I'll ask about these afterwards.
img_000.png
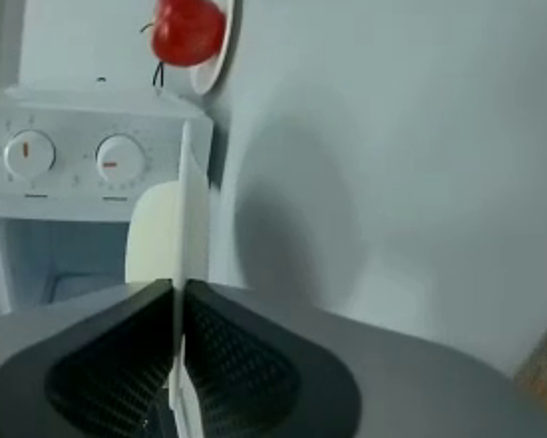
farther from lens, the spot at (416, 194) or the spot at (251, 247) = the spot at (251, 247)
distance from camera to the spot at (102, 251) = 57cm
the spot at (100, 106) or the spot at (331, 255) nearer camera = the spot at (331, 255)
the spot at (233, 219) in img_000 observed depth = 26cm
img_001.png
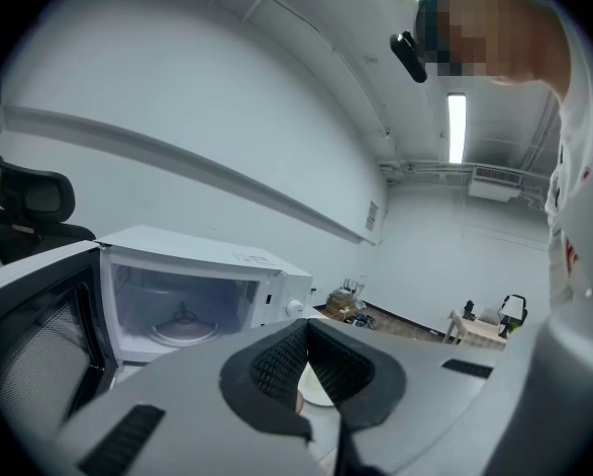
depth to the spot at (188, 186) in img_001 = 105cm
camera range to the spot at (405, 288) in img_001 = 262cm
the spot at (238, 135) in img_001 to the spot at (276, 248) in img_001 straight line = 116cm
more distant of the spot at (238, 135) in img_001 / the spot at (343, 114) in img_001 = the spot at (343, 114) in img_001
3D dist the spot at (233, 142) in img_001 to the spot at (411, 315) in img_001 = 390cm
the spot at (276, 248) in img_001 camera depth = 170cm
